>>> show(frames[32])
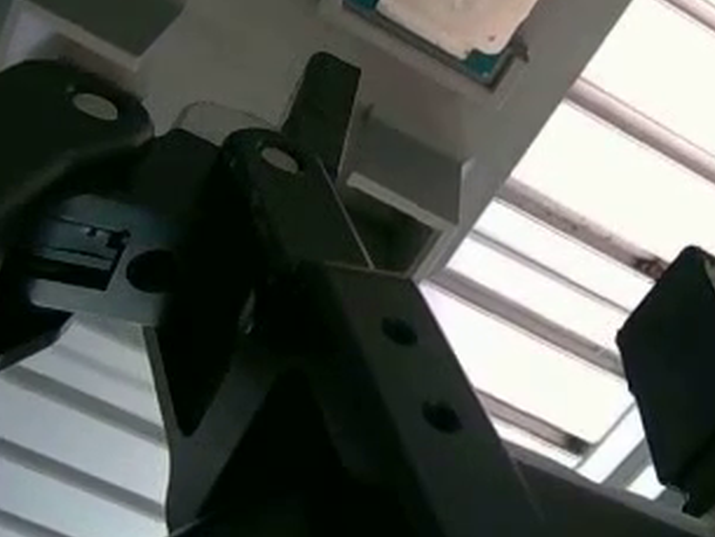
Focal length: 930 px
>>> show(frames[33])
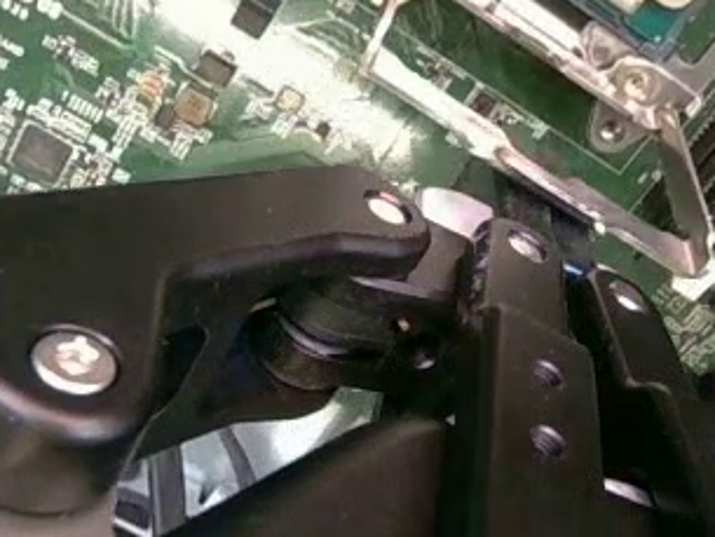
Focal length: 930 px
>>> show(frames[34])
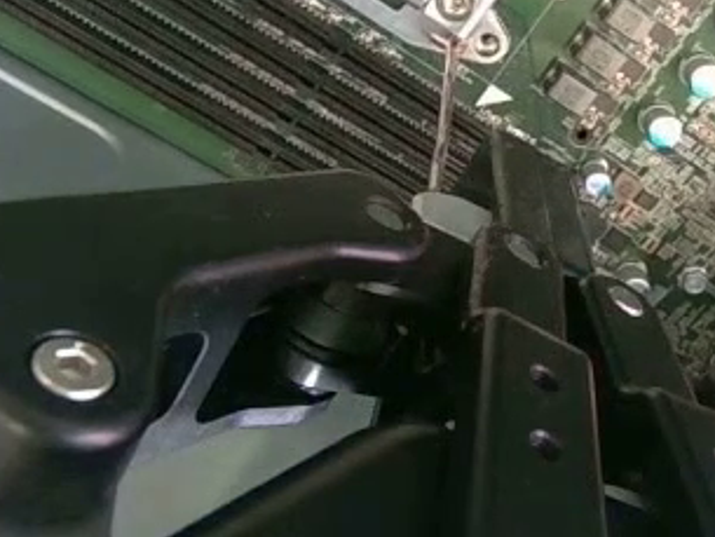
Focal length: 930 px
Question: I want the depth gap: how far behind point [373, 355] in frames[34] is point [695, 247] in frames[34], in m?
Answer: 0.124

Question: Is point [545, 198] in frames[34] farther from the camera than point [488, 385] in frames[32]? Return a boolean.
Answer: False

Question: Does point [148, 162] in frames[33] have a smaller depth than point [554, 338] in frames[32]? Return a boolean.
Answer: True

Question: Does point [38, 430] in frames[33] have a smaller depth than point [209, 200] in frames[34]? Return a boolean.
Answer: True

